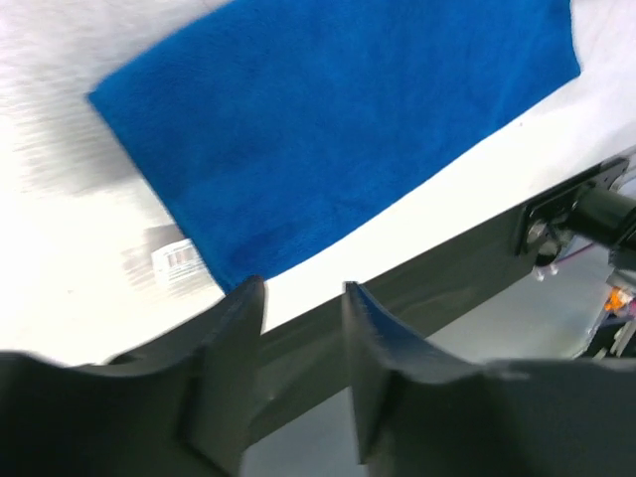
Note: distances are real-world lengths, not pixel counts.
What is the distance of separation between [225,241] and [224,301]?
0.370 feet

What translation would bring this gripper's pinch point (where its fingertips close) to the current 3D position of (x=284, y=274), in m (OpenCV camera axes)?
(-0.017, 0.006, 0.131)

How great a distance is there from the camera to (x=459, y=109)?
275mm

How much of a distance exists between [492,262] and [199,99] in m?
0.38

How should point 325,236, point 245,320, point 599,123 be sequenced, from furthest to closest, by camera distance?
point 599,123 → point 325,236 → point 245,320

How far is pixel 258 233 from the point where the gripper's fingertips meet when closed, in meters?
0.09

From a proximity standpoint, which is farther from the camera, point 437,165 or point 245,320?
point 437,165

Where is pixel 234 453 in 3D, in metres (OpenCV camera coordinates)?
(-0.022, 0.055, 0.102)

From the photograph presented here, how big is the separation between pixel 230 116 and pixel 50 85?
0.07 metres

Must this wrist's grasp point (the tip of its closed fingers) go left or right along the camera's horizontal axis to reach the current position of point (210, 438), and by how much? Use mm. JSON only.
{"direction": "left", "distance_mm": 17}

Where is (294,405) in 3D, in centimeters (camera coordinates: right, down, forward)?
(-2.0, 15.5, 37.0)

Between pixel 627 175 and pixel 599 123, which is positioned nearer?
pixel 599 123

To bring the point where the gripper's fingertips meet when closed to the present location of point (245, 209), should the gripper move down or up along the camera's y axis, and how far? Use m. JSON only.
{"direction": "up", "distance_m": 0.036}

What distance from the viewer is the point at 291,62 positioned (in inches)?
7.58

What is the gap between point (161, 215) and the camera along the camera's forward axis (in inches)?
8.24

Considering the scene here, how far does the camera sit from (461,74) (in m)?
0.26

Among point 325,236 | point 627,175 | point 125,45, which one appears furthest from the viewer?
point 627,175

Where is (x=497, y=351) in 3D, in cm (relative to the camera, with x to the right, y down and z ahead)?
(28.0, 16.7, 59.8)

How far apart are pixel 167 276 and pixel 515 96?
0.28 metres

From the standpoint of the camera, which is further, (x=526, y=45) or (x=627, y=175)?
(x=627, y=175)

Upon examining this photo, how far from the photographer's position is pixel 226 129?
19.2cm

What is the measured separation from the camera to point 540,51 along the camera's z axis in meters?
0.28

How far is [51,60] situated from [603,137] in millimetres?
514

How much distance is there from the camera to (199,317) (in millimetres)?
101

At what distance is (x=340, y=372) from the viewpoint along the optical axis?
384 millimetres

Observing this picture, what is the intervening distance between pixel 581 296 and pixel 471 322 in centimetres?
34.1

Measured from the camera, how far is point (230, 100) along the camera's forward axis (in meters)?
0.19
